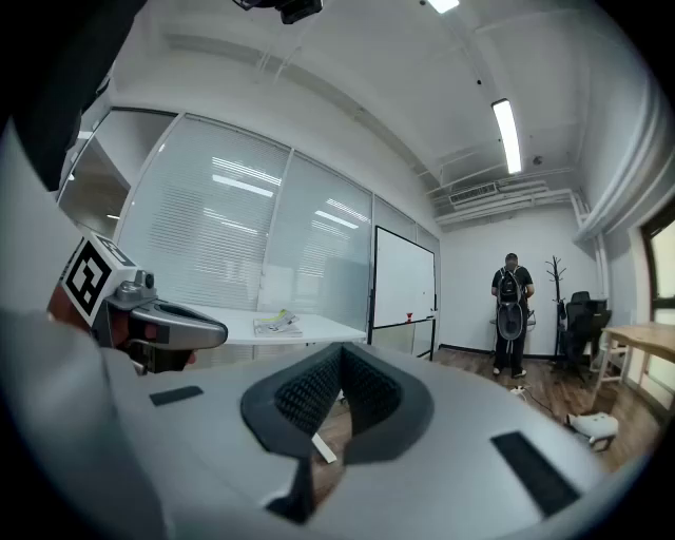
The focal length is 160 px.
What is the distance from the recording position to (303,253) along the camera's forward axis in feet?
4.300

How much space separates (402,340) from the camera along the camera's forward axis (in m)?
2.037

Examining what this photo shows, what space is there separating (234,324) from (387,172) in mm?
2587

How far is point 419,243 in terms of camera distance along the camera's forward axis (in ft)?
8.293

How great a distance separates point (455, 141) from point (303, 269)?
2.848 meters

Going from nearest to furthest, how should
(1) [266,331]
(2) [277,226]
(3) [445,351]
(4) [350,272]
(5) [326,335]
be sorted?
(1) [266,331] → (5) [326,335] → (2) [277,226] → (4) [350,272] → (3) [445,351]

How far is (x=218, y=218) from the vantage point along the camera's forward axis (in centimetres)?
94.8

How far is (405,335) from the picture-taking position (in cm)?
208.8

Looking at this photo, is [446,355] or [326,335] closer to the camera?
[326,335]

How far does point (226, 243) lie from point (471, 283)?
3711 millimetres

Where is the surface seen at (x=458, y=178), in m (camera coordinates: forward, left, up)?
(2.440, -2.282, 1.701)

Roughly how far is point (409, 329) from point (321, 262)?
1.716 metres

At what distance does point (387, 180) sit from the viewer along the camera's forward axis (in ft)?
7.017

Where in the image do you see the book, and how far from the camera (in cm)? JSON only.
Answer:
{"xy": [278, 325], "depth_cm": 63.6}

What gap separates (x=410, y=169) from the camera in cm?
264.8

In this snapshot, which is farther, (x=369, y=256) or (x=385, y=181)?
(x=385, y=181)

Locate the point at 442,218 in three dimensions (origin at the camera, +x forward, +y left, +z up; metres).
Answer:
(2.915, -2.121, 0.991)

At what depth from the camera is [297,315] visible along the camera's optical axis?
1127 millimetres
